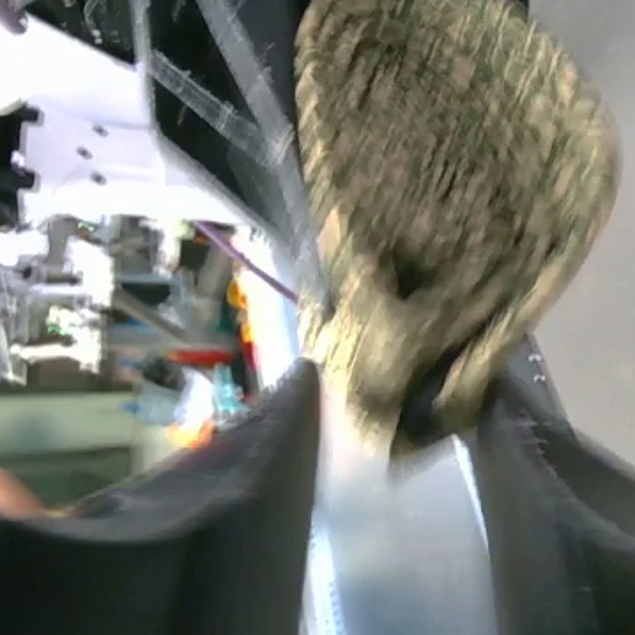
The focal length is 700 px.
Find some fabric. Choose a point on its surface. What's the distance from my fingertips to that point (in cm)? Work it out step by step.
Where the fingertips would meet: pixel (400, 370), depth ≈ 14.9 cm
Fabric: pixel (462, 163), depth ≈ 14.0 cm
Forward = object depth - fingertip depth = 14.0 - 14.9 = -0.9 cm
Right of the fingertips ≈ 1.3 cm
Down from the fingertips ≈ -4.3 cm
Total distance = √(forward² + right² + down²) = √((-0.9)² + 1.3² + (-4.3)²) = 4.6 cm
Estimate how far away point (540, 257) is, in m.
0.124
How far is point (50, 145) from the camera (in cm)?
45.4
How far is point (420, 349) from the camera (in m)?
0.125
